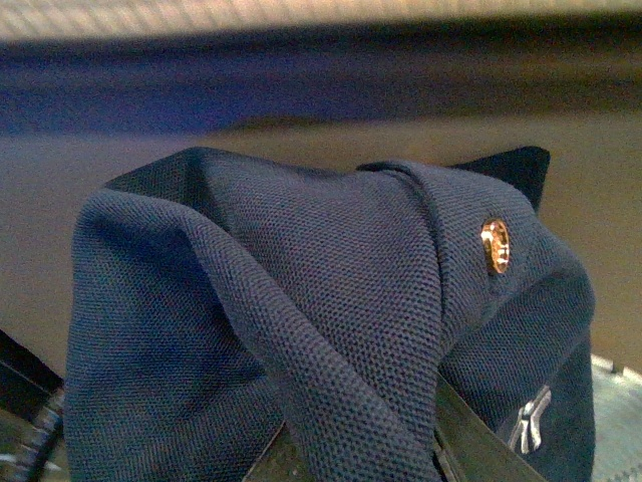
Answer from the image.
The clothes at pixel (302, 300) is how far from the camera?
approx. 7.0 cm
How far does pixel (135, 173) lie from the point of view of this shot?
approx. 11.1 cm
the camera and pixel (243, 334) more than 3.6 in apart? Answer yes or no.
no
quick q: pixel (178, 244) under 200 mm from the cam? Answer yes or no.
yes
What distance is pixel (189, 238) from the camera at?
approx. 8.3 cm
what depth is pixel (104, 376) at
approx. 9.6 cm
